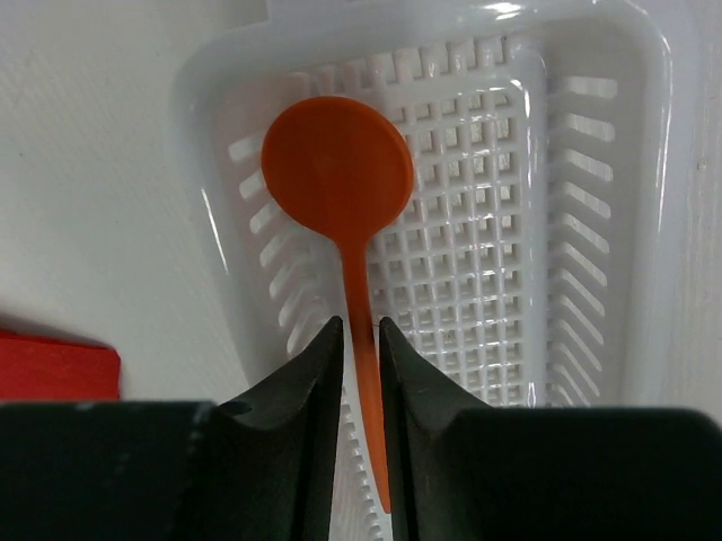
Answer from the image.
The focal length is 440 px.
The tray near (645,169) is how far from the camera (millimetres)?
Close to 128 mm.

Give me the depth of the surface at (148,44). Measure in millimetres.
Depth: 121 mm.

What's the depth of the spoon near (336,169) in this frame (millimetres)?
The depth is 122 mm.

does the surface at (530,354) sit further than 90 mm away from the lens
Yes

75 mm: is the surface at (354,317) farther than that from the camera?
Yes

